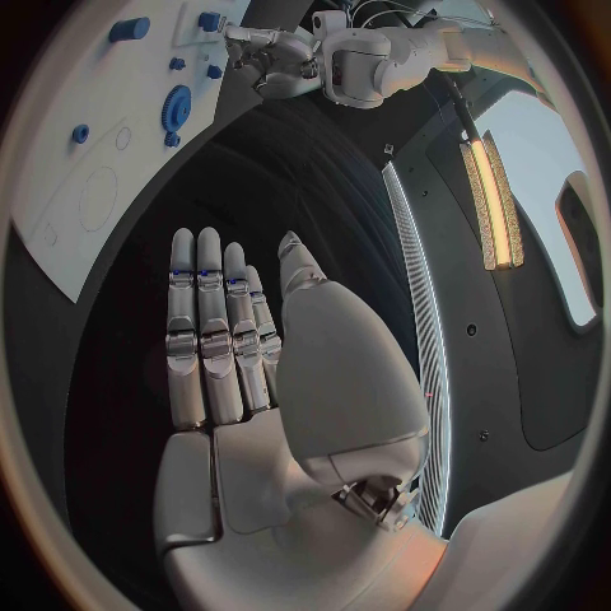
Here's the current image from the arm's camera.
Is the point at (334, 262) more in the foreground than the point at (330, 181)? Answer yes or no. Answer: yes
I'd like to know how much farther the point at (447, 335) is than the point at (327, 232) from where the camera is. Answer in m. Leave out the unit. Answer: 0.219
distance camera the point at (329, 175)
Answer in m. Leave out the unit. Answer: 1.086
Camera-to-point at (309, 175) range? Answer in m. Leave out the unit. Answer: 0.927
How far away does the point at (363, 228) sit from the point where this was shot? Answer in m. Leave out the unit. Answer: 1.148
